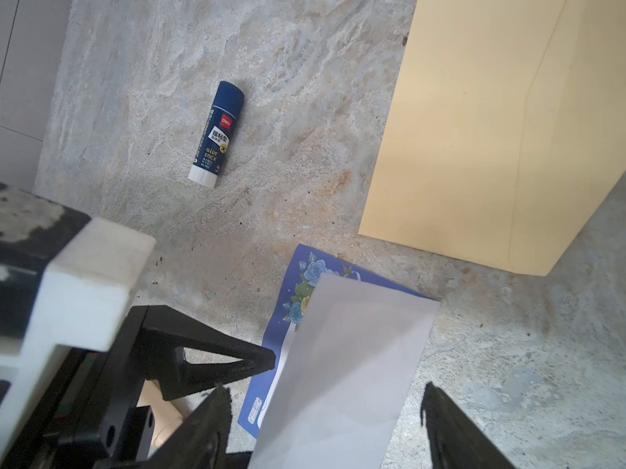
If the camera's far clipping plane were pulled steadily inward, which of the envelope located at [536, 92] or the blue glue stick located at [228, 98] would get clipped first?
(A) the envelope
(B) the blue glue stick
(B) the blue glue stick

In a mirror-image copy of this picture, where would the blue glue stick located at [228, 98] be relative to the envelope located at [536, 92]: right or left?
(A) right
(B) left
(A) right

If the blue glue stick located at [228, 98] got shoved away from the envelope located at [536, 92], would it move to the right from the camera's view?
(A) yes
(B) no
(B) no

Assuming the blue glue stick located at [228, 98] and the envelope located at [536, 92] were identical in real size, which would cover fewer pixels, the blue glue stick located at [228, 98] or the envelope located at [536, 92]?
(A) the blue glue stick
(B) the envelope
(A) the blue glue stick

